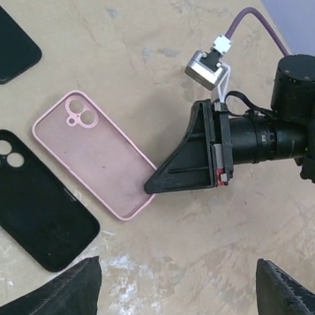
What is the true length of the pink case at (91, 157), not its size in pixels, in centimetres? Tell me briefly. Measured end to end, the pink case at (91, 157) is approximately 15.9 cm.
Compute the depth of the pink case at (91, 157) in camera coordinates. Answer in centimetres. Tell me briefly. From the lens, the pink case at (91, 157) is about 45.0 cm away.
